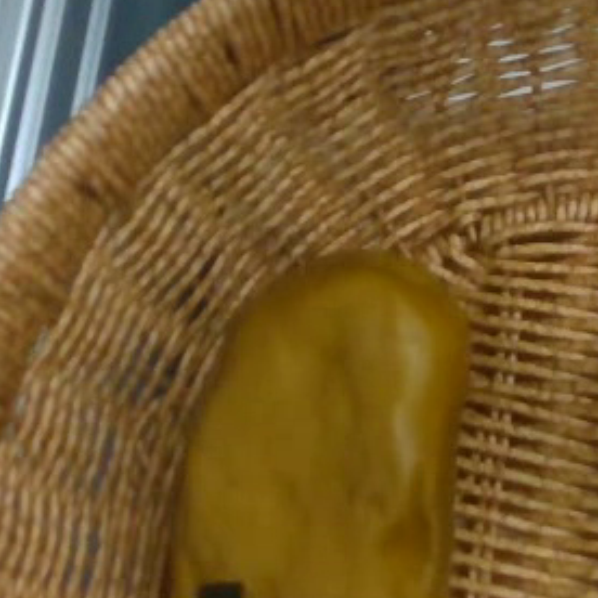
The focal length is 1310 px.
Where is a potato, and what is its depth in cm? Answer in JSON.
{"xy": [330, 473], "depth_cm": 24.5}
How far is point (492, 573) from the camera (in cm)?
28.9
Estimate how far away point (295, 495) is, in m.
0.25
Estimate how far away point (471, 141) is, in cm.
29.6
